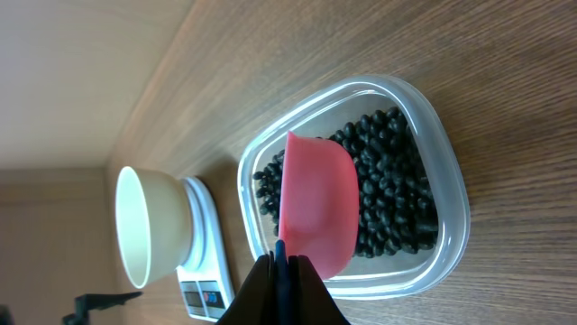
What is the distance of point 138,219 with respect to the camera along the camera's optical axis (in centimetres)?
47.2

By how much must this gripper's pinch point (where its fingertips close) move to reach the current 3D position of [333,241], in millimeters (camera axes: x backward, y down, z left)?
(-29, -1, -20)

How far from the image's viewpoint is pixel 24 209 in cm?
91.7

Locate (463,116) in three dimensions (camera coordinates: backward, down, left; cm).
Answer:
(-18.3, -2.8, -11.2)

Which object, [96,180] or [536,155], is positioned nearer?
[536,155]

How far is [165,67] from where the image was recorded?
554mm

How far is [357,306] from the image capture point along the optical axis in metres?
0.25

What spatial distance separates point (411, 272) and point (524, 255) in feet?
0.25

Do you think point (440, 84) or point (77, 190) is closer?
point (440, 84)

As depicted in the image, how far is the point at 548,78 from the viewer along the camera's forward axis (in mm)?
152

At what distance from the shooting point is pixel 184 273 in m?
0.47

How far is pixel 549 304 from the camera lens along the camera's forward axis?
0.16 metres

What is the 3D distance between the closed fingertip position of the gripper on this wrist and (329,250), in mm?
34

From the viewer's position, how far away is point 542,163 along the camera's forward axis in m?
0.15

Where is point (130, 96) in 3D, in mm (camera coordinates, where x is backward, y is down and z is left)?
(-670, -151, 358)

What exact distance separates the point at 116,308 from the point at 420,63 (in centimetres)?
118.9

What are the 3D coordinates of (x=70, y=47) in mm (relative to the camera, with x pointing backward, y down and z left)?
(-489, -193, 363)

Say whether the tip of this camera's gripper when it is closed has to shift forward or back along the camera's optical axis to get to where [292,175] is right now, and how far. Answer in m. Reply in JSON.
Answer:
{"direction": "forward", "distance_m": 0.032}

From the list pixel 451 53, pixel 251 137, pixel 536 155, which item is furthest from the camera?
pixel 251 137

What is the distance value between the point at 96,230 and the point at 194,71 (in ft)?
2.81

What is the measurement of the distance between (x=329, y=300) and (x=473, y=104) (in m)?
0.17

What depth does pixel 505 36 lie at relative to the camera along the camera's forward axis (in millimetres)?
165

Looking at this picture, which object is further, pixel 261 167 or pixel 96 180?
pixel 96 180

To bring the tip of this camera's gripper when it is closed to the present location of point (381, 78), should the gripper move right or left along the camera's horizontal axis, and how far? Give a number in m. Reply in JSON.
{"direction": "right", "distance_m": 0.049}

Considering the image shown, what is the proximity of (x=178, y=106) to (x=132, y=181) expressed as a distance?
15.4 cm

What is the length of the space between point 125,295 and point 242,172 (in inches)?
14.19

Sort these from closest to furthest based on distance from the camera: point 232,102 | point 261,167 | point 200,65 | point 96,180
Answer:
point 261,167 < point 232,102 < point 200,65 < point 96,180
